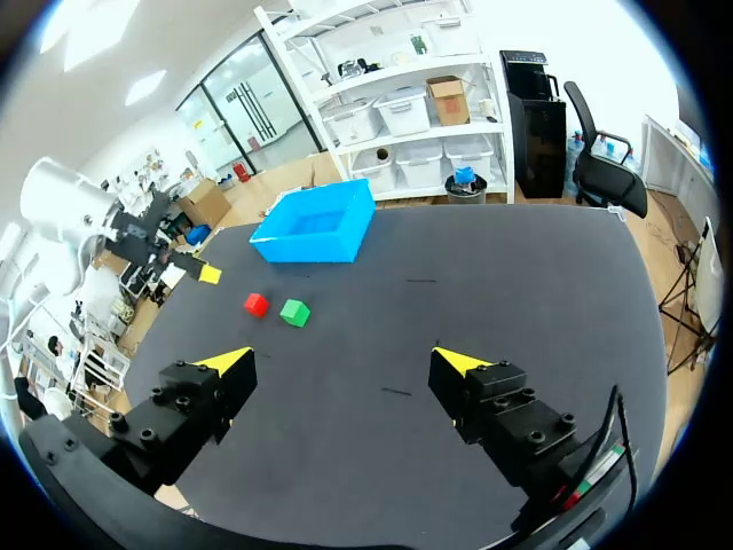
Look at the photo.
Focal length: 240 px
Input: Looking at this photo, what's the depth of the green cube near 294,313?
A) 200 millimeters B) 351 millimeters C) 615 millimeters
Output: B) 351 millimeters
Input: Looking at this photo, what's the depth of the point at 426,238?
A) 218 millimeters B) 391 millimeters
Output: B) 391 millimeters
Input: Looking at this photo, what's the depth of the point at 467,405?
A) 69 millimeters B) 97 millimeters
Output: A) 69 millimeters
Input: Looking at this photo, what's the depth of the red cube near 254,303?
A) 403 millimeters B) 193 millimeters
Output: A) 403 millimeters
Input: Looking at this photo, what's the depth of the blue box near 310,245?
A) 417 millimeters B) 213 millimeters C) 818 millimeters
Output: A) 417 millimeters
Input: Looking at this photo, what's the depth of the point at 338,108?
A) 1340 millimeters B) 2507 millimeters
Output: A) 1340 millimeters
